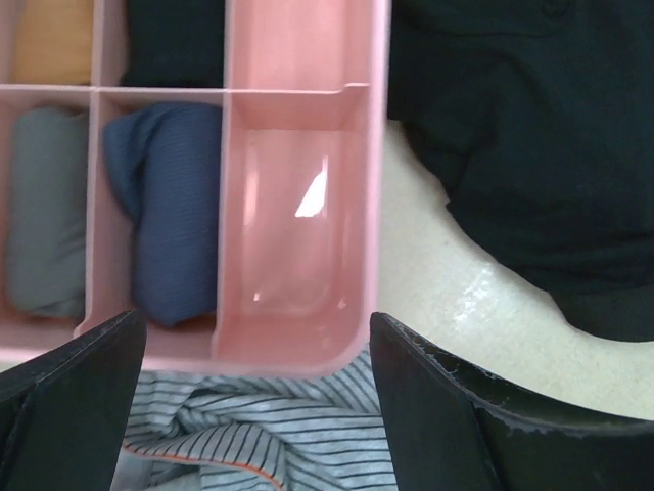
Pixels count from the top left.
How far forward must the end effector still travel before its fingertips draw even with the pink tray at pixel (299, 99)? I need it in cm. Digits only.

10.1

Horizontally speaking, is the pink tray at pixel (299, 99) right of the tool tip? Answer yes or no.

yes

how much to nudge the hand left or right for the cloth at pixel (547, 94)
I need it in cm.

right 13.4

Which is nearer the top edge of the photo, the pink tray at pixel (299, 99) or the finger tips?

the pink tray at pixel (299, 99)

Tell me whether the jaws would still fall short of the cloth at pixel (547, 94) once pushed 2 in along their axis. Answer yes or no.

yes

